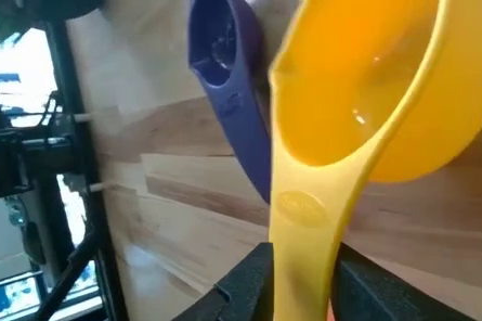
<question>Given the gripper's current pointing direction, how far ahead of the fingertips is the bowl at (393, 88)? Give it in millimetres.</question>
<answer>36 millimetres</answer>
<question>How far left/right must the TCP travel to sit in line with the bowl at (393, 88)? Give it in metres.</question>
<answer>Right 0.034 metres</answer>
